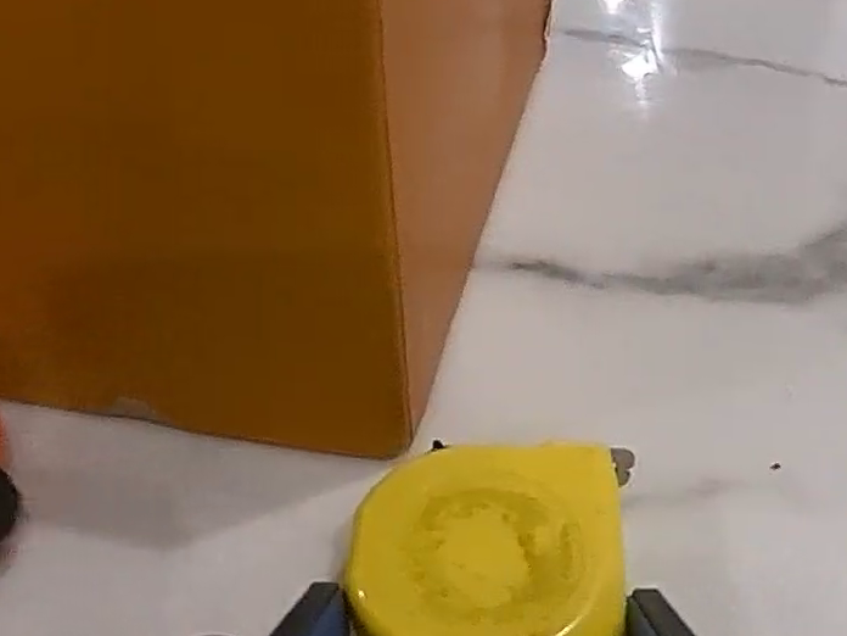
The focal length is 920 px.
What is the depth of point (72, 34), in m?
0.135
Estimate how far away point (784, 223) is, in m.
0.265
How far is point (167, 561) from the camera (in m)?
0.179
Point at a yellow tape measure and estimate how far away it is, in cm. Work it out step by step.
Location: (487, 557)
Edge pixels: (346, 587), (623, 580)
Size in pixels = sqrt((623 - 346)^2 + (587 - 580)^2) = 277 px
Real size ≈ 4.3 cm
Depth = focal length * real size / size in pixels = 920 * 4.3 / 277 = 14.3 cm
